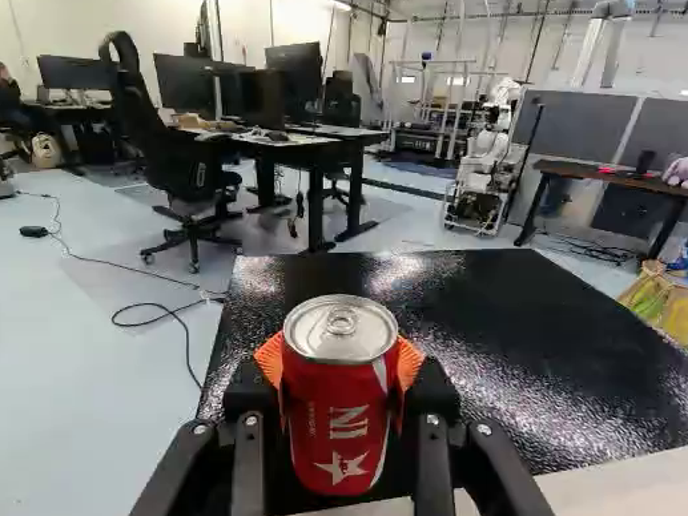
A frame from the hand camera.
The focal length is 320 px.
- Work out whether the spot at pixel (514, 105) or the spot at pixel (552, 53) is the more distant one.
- the spot at pixel (552, 53)
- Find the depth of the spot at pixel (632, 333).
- 0.33 m
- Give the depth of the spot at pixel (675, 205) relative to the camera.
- 2.27 m
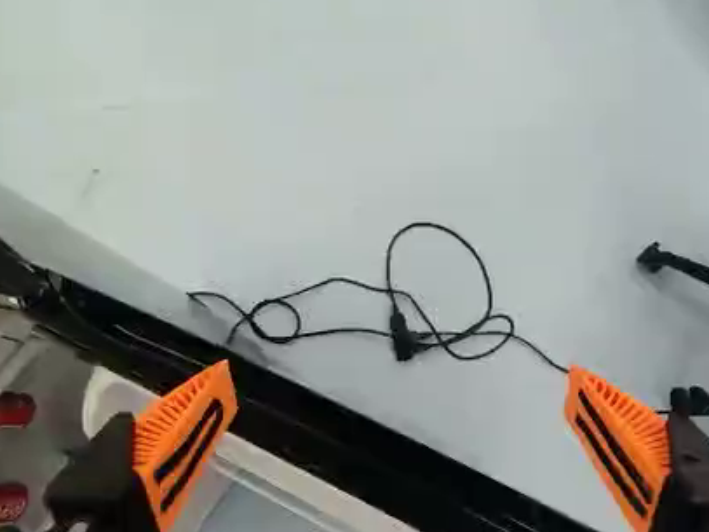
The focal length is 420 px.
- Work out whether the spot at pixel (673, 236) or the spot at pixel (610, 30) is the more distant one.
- the spot at pixel (610, 30)
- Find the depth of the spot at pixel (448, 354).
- 1.03 m
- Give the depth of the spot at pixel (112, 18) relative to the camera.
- 1.59 m
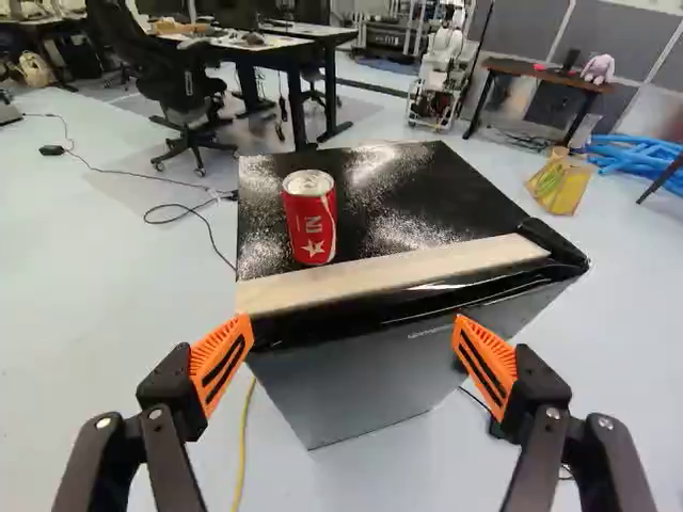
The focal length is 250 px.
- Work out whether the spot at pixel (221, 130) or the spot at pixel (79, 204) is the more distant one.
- the spot at pixel (221, 130)
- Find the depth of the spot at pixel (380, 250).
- 0.36 m
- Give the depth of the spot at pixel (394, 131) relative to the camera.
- 2.70 m
